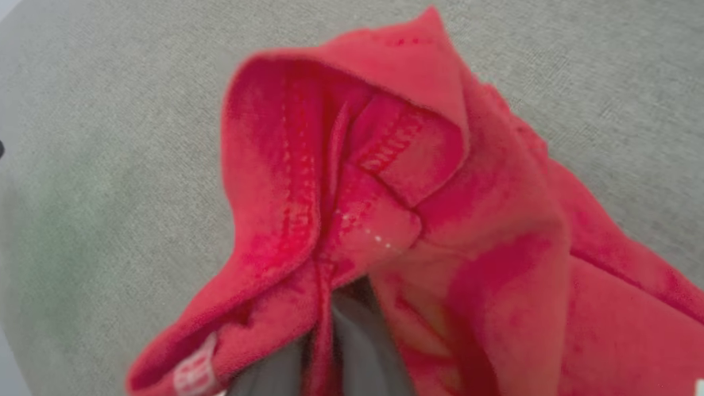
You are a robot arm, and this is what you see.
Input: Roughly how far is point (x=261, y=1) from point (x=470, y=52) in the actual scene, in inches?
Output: 5.7 inches
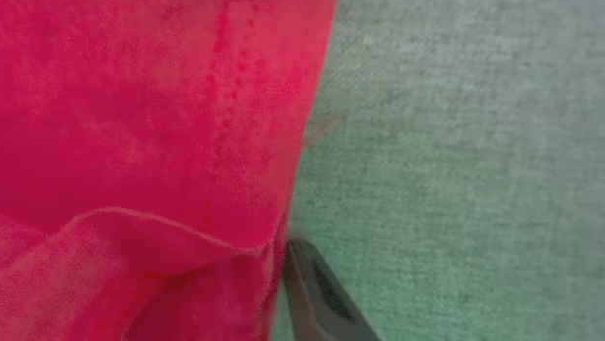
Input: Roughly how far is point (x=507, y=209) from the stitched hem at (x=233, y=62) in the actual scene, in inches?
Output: 2.3 inches
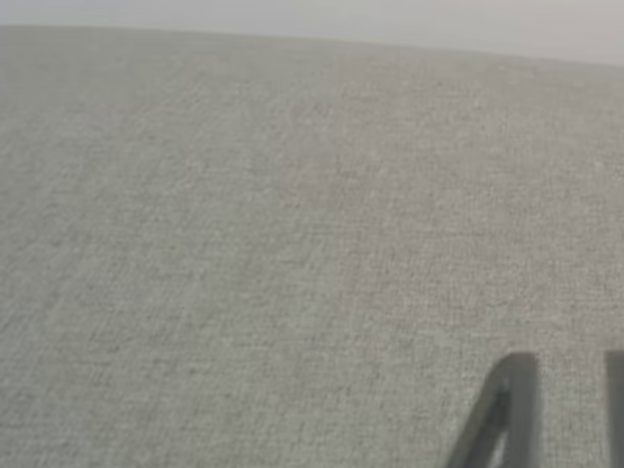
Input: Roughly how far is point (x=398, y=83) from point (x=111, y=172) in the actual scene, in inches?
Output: 5.8 inches
